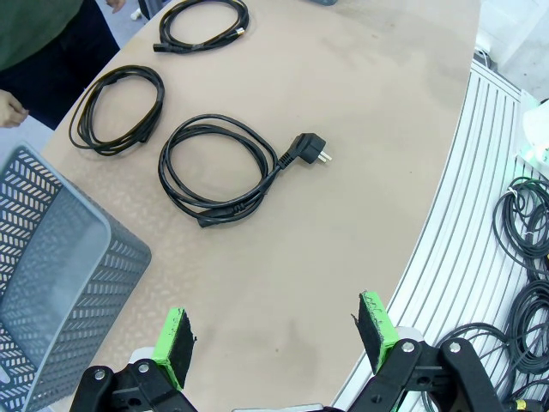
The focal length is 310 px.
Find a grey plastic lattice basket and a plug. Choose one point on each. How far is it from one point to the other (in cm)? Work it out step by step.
Grey plastic lattice basket: at (73, 265), depth ≈ 37.9 cm
Plug: at (307, 146), depth ≈ 38.9 cm
Difference in the image plane ≈ 36.9 cm
Depth difference = 38.9 - 37.9 = 1.0 cm
Straight-line distance = √(difference in the image plane² + depth difference²) = √(36.9² + 1.0²) = 36.9 cm
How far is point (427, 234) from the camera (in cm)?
53.4
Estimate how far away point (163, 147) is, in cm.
40.9
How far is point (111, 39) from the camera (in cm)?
74.7
